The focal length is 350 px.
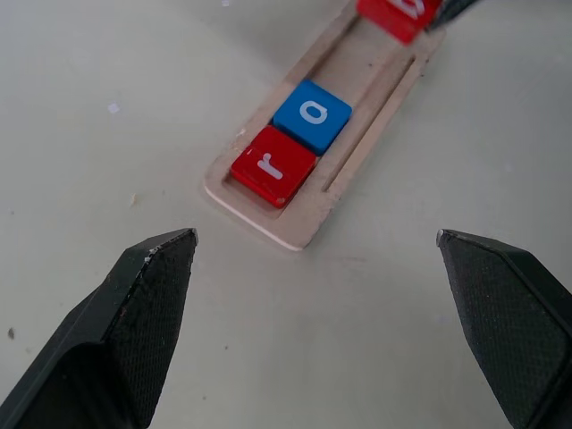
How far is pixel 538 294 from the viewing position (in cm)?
6.4

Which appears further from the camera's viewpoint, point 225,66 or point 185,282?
point 225,66

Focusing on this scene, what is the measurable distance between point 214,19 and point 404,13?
0.105 metres

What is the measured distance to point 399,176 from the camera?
18.1 cm

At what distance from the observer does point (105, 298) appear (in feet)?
0.212

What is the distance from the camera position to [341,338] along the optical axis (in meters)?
0.153

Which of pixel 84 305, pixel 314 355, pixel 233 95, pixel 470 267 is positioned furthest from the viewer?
pixel 233 95

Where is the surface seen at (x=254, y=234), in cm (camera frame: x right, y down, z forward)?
(-1.4, 0.9, 16.3)

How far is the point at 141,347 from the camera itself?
0.220 ft

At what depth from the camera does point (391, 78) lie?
0.197 meters

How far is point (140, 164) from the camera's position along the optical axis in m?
0.167

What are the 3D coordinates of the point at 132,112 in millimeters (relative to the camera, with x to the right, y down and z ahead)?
(-76, -51, 174)

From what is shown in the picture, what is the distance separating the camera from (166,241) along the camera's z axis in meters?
0.084

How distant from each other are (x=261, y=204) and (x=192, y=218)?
32 millimetres

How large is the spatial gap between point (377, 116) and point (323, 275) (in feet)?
0.299

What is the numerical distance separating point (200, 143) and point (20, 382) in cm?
13.7

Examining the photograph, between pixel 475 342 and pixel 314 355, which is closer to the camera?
pixel 475 342

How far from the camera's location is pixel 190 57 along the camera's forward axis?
0.188 m

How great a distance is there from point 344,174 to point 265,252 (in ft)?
0.182

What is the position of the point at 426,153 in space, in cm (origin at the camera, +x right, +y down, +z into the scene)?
(7.6, -3.3, 18.7)

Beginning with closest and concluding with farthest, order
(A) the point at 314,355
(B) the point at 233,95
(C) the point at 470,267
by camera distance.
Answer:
(C) the point at 470,267
(A) the point at 314,355
(B) the point at 233,95

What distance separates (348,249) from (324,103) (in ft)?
0.252
